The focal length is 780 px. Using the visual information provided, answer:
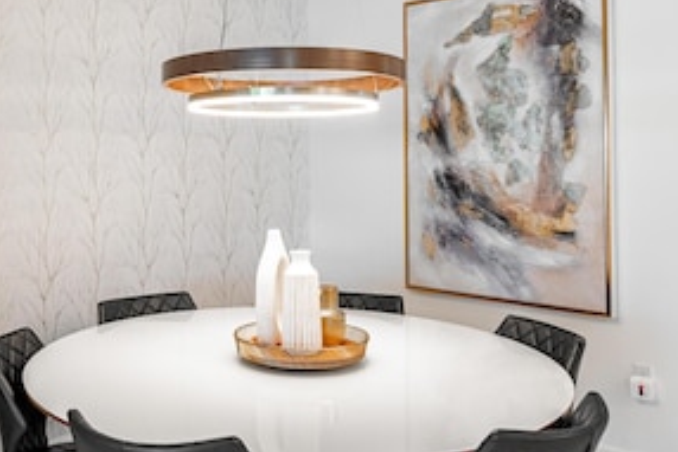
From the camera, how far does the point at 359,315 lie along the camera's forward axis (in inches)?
125

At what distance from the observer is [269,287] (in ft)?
7.96

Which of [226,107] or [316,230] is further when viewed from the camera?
[316,230]

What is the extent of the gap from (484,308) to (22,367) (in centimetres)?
224

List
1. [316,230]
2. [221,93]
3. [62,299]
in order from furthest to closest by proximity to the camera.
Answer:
[316,230] → [62,299] → [221,93]

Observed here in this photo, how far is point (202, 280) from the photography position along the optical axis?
3978mm

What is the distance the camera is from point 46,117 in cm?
326

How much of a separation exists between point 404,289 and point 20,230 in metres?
1.98

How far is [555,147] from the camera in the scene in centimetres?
355

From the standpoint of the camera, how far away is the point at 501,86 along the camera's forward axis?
369 centimetres

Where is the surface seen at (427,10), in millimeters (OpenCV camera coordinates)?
(433, -1089, 3962)

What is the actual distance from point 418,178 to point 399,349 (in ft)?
5.32

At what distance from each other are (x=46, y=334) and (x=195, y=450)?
81.3 inches

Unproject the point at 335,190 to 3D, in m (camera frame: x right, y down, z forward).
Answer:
(-0.04, -0.21, 4.47)

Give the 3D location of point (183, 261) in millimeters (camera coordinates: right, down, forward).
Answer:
(-793, 178, 3875)

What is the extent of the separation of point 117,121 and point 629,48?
7.37 ft

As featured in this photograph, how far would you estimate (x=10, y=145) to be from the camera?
10.3 feet

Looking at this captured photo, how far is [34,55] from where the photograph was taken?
3206 mm

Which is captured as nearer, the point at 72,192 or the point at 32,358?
the point at 32,358

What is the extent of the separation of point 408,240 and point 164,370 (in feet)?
6.91

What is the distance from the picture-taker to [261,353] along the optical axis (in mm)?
2306

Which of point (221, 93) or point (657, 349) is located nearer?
point (221, 93)

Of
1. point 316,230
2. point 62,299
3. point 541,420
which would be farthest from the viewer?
point 316,230
